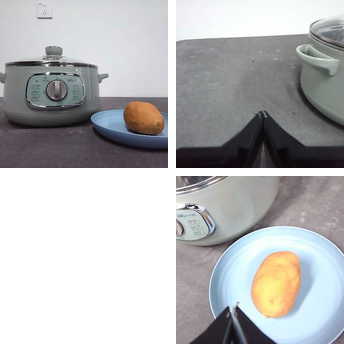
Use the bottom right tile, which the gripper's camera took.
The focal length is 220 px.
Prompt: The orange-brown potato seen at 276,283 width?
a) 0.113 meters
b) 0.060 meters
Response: b) 0.060 meters

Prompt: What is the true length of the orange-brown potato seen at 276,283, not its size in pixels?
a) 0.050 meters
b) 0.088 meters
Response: b) 0.088 meters

